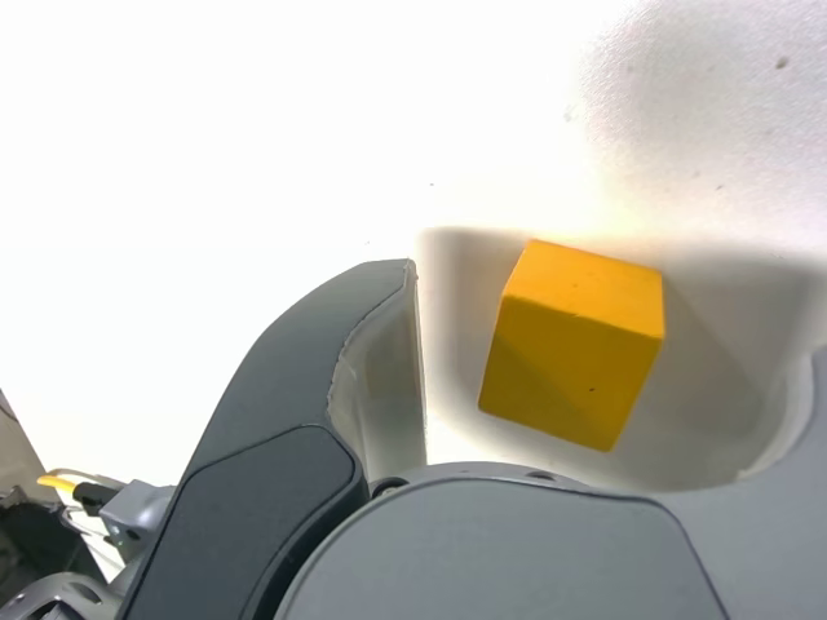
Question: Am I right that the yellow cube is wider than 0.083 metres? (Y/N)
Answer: N

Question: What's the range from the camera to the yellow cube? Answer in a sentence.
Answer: I'd estimate 0.127 metres.

